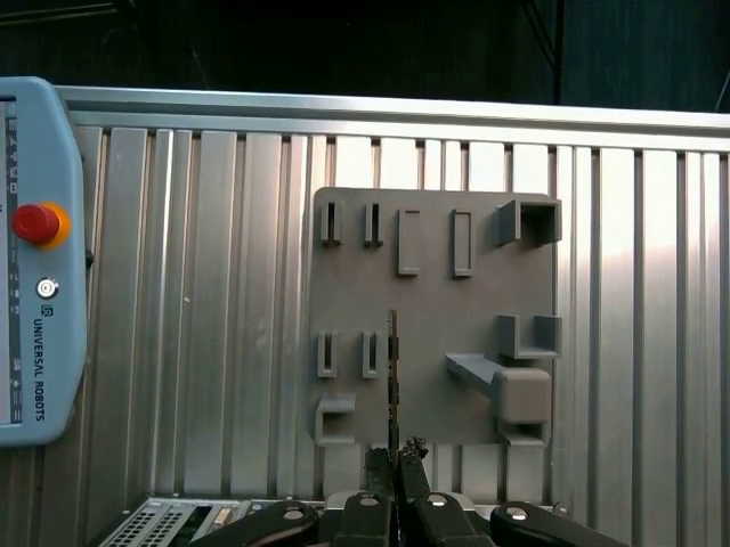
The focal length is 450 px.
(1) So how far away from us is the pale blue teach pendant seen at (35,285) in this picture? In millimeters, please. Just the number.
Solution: 347
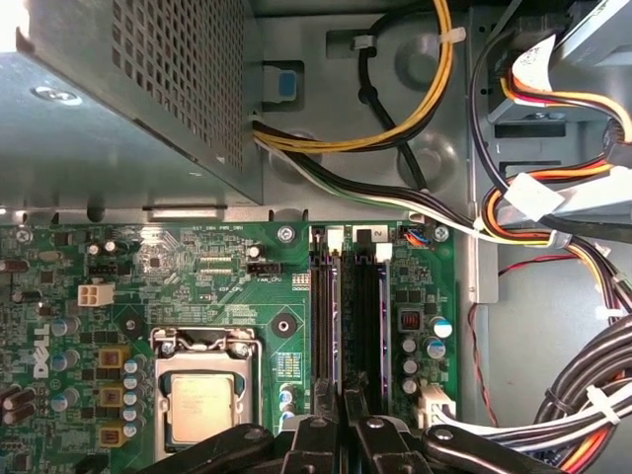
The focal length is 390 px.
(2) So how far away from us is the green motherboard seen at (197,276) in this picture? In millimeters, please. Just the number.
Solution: 189
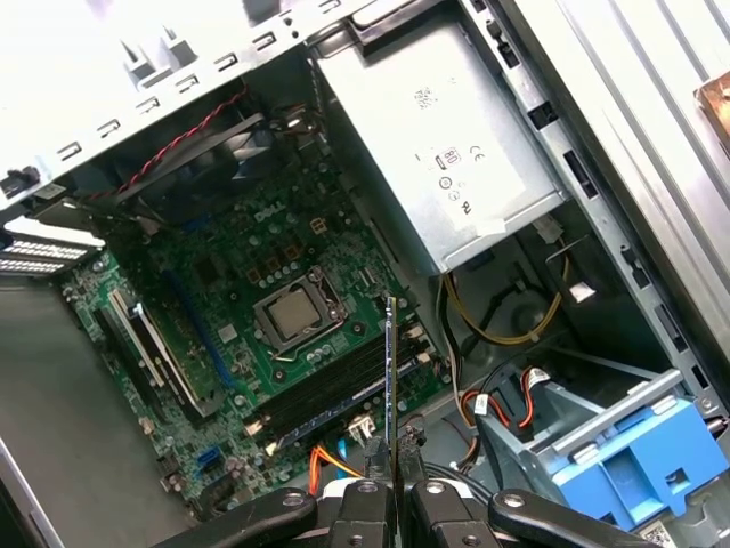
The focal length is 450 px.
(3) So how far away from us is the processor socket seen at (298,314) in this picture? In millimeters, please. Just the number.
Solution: 371
